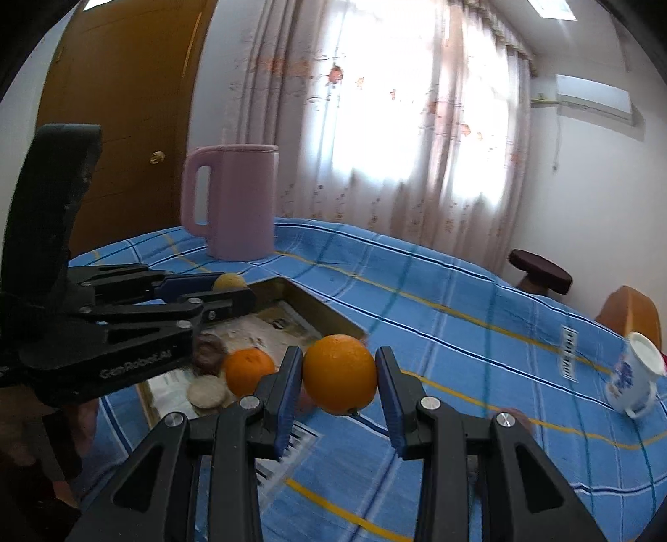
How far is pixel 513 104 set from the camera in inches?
55.88

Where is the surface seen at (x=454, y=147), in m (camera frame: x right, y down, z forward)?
(0.747, -0.779, 1.346)

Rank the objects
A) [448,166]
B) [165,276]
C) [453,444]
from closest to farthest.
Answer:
[453,444] → [165,276] → [448,166]

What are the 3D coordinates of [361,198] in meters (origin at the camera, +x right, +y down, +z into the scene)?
(0.140, -0.373, 1.279)

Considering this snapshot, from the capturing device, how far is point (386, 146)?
1.200 metres

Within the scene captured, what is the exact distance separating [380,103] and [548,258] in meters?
1.987

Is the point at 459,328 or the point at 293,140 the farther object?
the point at 293,140

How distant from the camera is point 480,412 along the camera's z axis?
0.194m

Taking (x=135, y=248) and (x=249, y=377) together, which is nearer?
(x=249, y=377)

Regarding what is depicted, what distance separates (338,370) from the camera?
0.337 feet

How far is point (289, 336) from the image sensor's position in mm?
278

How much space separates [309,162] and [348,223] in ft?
1.280

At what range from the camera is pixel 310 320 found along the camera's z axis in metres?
0.295

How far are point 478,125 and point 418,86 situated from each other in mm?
629

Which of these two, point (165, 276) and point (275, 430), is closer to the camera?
point (275, 430)

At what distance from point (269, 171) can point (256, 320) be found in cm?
27.5

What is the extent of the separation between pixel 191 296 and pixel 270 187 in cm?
36.1

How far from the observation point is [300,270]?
43.9cm

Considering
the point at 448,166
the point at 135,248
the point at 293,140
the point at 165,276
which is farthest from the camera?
the point at 448,166

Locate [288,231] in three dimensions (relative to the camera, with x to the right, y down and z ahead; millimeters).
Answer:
(-97, -86, 545)

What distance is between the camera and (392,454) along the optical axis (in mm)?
158

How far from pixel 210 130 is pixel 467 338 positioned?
106.1 cm

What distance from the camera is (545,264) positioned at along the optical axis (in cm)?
156.7
